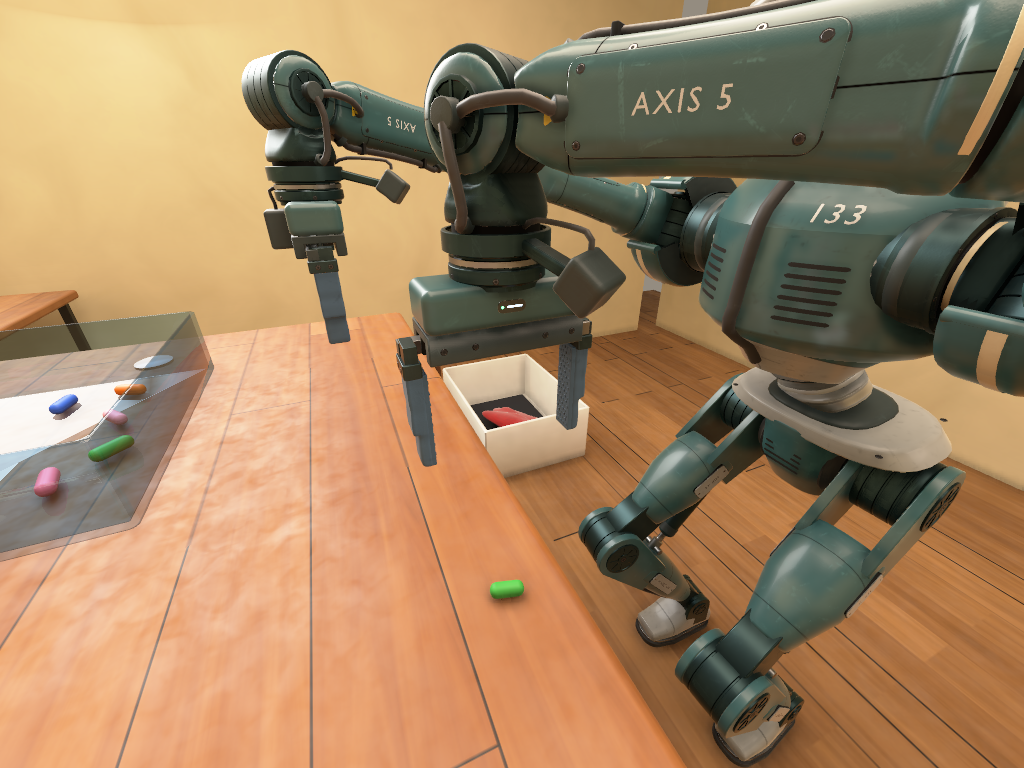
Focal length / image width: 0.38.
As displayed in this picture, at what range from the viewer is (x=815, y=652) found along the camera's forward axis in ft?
3.453

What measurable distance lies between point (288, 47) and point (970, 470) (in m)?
3.284

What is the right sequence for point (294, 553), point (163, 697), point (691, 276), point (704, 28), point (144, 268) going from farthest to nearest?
1. point (144, 268)
2. point (691, 276)
3. point (294, 553)
4. point (163, 697)
5. point (704, 28)

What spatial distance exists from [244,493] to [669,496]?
0.714 m

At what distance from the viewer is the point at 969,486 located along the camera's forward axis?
1596 mm

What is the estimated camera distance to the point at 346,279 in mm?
2191

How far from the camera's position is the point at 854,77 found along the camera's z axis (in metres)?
0.135

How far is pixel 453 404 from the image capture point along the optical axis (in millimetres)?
767

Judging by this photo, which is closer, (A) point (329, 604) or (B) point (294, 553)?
(A) point (329, 604)

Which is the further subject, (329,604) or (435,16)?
(435,16)

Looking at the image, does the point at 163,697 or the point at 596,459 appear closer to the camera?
the point at 163,697

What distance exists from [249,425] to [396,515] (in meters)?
0.365

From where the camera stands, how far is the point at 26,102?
151.2 cm

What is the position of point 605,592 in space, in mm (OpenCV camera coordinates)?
(271, 603, 1203)

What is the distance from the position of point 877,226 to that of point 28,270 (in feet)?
8.807

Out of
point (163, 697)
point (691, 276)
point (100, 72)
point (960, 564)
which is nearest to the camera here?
point (163, 697)

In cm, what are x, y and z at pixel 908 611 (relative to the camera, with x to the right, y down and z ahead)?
(109.5, 62.8, 114.9)

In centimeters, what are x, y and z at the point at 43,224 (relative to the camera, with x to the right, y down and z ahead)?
(-187.1, -63.7, 166.0)

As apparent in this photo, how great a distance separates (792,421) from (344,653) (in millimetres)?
690

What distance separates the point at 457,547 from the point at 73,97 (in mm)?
2283

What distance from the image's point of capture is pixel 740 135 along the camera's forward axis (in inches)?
6.22

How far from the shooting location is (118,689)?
348 mm

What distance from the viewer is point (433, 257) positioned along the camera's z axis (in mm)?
2322
